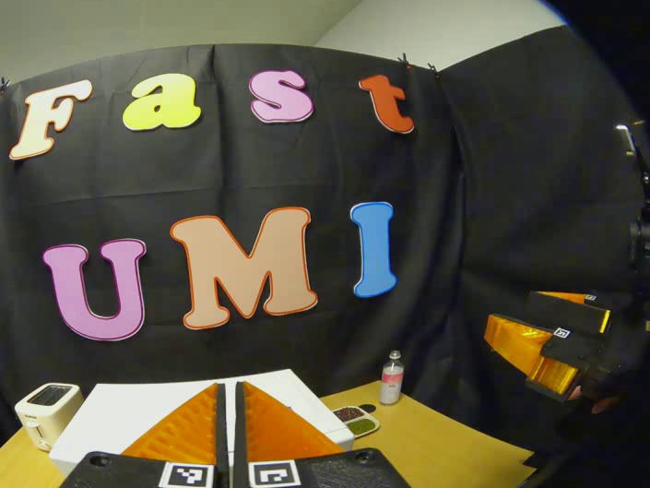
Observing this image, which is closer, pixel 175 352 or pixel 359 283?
pixel 175 352

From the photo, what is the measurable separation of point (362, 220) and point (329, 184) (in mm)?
145

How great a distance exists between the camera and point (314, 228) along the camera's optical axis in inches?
31.57

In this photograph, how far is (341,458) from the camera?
68 mm

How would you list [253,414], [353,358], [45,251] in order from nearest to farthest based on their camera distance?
[253,414], [45,251], [353,358]

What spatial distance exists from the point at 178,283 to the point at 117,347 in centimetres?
26.8

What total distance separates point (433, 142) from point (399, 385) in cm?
87.7

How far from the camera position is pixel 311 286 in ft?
2.56

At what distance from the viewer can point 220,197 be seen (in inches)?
28.36

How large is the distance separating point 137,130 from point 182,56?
37.1 centimetres

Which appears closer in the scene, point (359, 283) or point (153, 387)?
point (153, 387)

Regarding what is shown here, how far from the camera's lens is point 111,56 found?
621 mm

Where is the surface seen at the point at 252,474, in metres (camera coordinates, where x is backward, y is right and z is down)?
(-0.058, -0.013, 0.074)

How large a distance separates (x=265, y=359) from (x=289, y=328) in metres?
0.11

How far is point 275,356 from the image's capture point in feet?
2.40

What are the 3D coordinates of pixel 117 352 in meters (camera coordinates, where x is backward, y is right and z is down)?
(-0.578, -0.517, 0.333)

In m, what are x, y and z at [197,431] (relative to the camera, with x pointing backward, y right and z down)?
(-0.080, -0.039, 0.078)

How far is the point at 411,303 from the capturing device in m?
0.86

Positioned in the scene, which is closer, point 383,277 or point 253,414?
point 253,414

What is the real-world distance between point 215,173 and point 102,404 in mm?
666

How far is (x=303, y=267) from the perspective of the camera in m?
0.77

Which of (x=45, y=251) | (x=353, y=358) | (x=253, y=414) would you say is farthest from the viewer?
(x=353, y=358)

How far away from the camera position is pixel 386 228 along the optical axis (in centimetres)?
85.7
